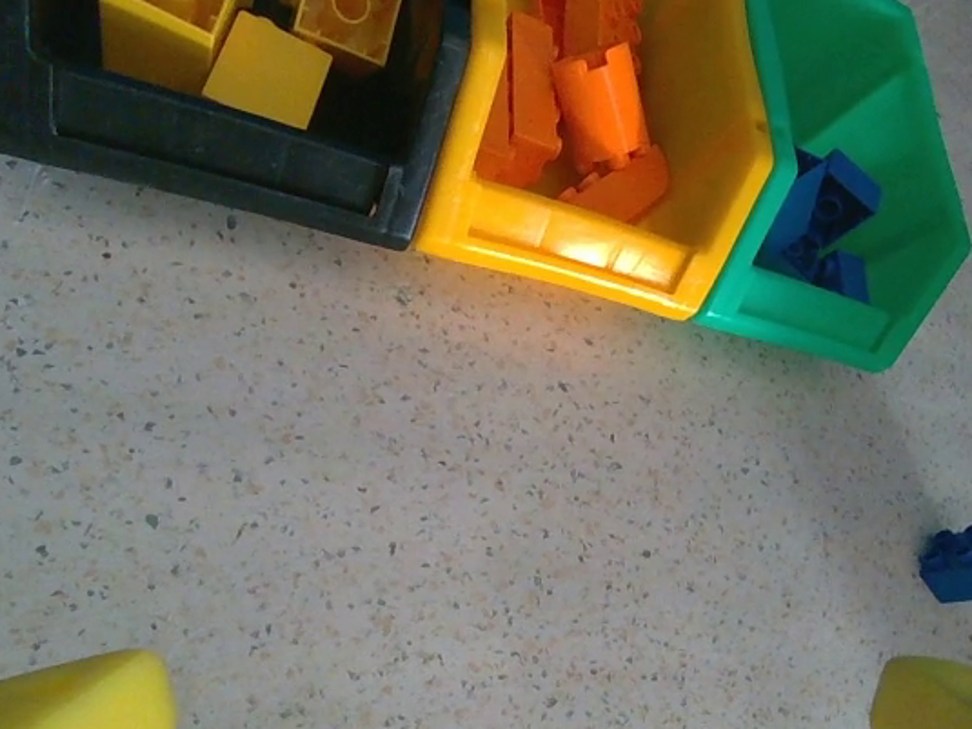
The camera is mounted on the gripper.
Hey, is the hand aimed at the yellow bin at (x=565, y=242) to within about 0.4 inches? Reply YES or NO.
NO

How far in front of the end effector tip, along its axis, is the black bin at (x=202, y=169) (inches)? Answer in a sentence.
The black bin at (x=202, y=169) is 6.0 inches ahead.

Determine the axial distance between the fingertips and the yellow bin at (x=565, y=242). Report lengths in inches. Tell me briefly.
7.5 inches forward.

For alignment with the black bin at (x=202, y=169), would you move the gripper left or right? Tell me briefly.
Left.

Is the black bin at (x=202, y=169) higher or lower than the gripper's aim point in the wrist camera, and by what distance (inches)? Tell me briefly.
1.9 inches up in the wrist view.

